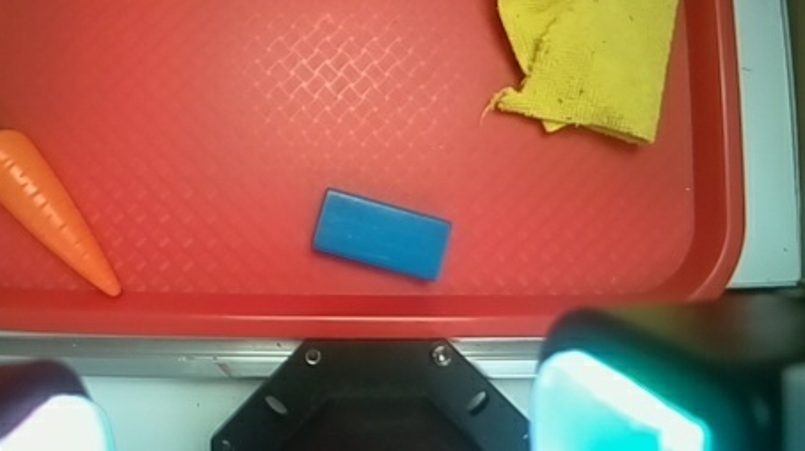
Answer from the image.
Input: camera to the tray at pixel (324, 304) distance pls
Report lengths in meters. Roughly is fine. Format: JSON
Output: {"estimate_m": 0.27}
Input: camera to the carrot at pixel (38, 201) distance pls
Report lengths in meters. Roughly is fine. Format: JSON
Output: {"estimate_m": 0.26}
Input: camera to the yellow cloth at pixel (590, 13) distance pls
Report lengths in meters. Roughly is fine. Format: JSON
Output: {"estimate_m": 0.27}
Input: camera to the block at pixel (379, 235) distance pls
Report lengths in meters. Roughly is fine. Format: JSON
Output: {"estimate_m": 0.27}
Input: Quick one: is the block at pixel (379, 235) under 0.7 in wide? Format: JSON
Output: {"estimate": false}
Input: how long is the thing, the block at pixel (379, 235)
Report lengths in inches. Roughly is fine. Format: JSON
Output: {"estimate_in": 2}
